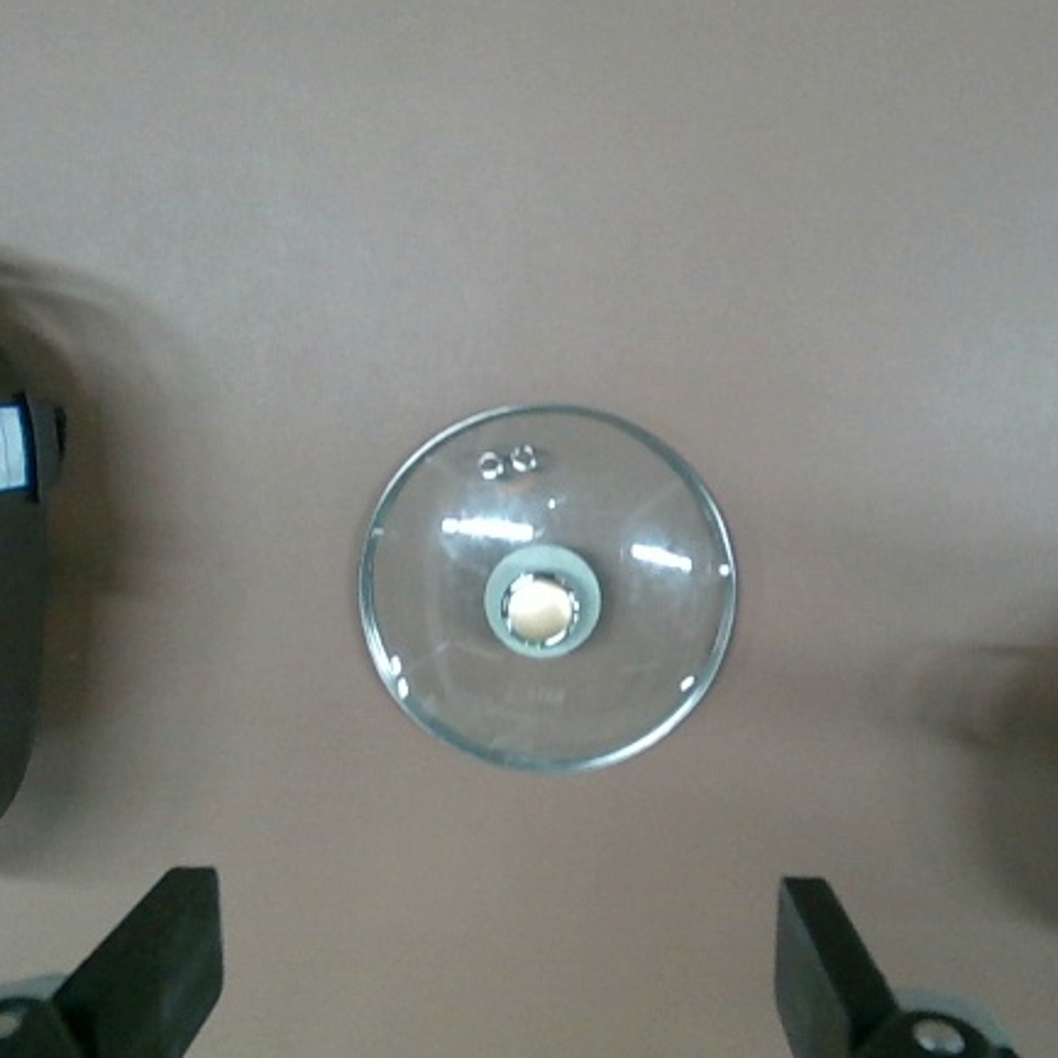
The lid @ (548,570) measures 242 mm across.
